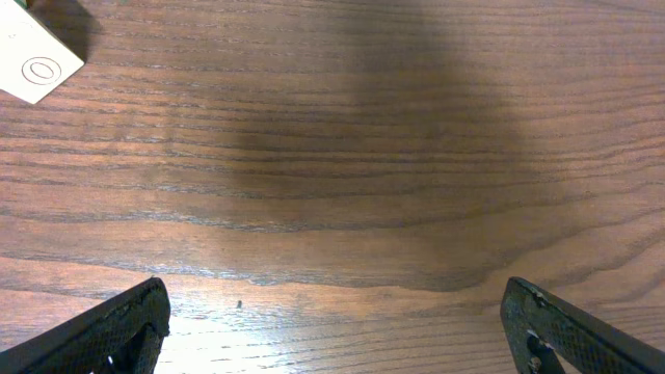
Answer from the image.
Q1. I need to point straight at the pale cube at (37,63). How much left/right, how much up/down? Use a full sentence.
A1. Lining the jaws up with the pale cube at (37,63) requires a translation of 5.1 inches left and 2.3 inches up.

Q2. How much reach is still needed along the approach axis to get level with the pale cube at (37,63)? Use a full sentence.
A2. Ignoring sideways offset, the pale cube at (37,63) is ahead of the fingertips along the gripper's pointing direction by 3.3 inches.

